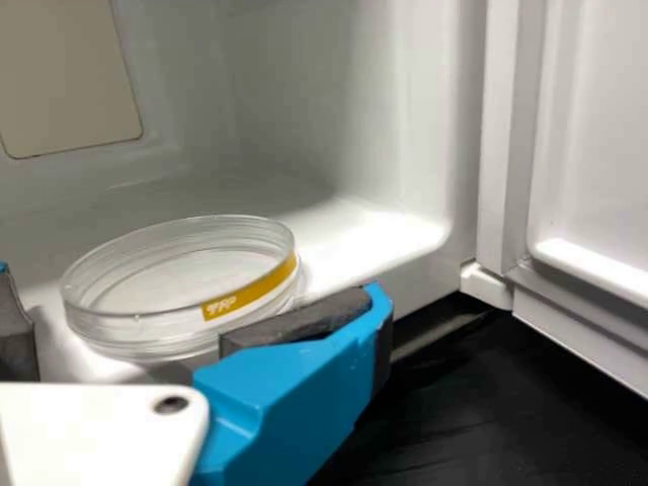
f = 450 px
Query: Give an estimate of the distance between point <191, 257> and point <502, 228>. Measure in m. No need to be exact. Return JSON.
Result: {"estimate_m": 0.15}
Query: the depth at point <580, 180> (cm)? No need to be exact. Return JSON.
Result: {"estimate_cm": 17}
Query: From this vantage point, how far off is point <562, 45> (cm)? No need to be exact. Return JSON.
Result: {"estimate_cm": 16}
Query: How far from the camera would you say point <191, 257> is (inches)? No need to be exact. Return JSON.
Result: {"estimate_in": 9}
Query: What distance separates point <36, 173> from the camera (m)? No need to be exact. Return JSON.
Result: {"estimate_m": 0.37}
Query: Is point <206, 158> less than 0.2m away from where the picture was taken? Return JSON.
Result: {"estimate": false}
